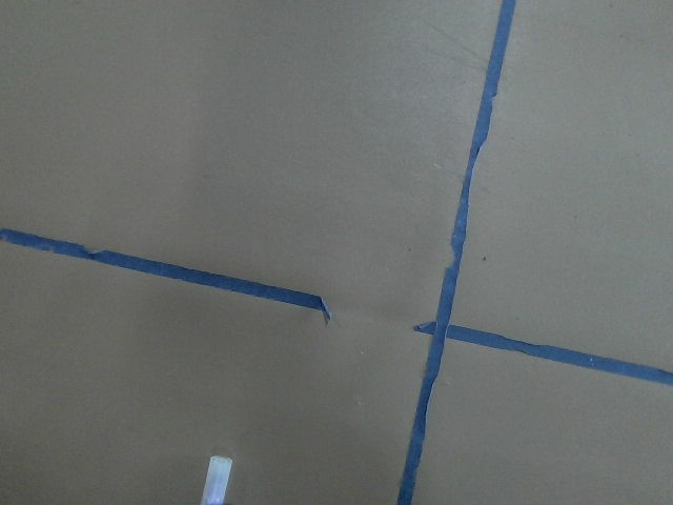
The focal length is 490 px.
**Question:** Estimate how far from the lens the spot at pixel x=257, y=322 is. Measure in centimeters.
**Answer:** 35.9 cm, roughly.

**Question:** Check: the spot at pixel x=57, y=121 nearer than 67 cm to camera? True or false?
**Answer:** True

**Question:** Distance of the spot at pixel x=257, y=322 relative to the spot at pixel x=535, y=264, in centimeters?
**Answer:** Looks like 21.1 cm.

